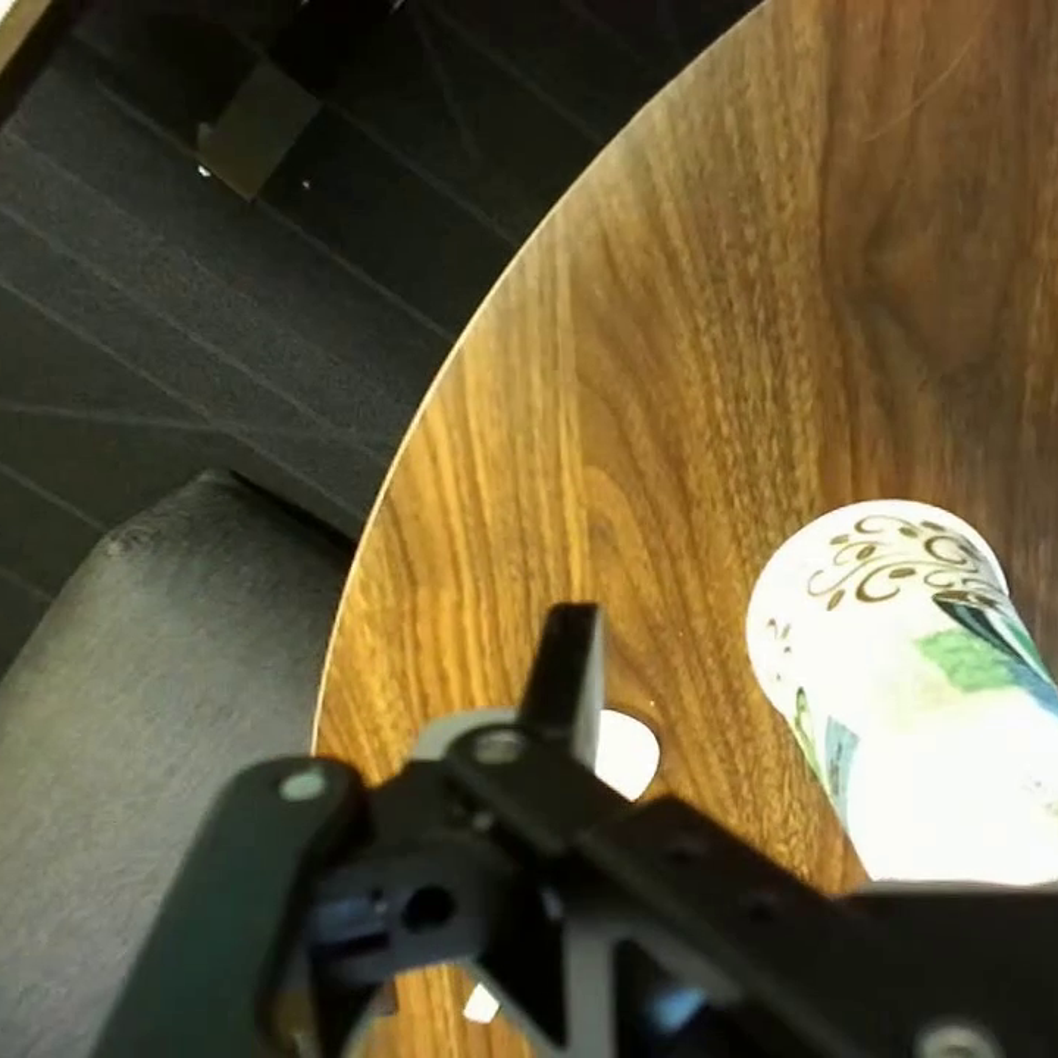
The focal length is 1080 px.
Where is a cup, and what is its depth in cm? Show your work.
Pixel: (902, 678)
Edges: (812, 763), (1038, 654)
Apparent span = √((1038 − 812)² + (763 − 654)²) = 251 px
True span ≈ 6.6 cm
Depth = focal length × true span ÷ apparent span = 1080 × 6.6 ÷ 251 = 28.4 cm
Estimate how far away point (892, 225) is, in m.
0.318
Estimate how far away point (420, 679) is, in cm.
36.1
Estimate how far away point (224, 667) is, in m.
1.079
